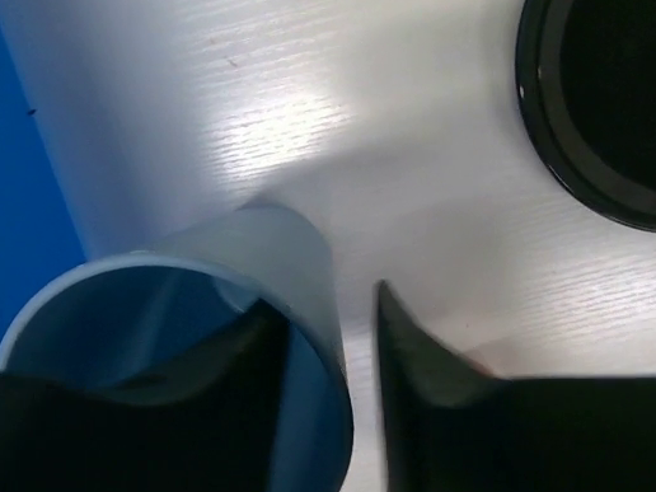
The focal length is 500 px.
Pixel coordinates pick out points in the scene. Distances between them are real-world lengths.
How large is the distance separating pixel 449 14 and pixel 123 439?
0.210 metres

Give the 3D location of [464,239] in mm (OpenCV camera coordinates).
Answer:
(64, -3, 233)

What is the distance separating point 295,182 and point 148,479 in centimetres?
18.6

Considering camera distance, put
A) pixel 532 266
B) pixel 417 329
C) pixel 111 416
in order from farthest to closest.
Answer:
1. pixel 532 266
2. pixel 417 329
3. pixel 111 416

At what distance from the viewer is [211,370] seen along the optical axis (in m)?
0.081

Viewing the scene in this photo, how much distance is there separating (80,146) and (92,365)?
0.125m

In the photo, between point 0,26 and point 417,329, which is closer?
point 417,329

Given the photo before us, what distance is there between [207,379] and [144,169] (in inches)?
7.15

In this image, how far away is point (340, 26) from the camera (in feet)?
0.695

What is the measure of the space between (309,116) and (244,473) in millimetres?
169

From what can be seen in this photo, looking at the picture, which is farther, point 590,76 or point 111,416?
point 590,76

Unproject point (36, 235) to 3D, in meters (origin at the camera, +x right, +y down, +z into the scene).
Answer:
(-0.124, -0.004, 0.216)

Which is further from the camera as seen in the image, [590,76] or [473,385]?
[590,76]

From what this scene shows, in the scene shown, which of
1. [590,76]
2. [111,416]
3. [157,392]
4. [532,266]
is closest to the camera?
[111,416]

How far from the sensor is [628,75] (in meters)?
0.201

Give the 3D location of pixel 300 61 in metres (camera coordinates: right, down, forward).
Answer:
(-0.012, -0.081, 0.217)

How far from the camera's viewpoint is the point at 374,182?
0.229m

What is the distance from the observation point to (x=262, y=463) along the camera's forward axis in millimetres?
102

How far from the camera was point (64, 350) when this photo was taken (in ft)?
0.448

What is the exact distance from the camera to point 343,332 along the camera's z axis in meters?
0.250

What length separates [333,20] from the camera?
0.694 feet

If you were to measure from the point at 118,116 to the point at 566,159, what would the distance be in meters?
0.198

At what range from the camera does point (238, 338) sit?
0.097m
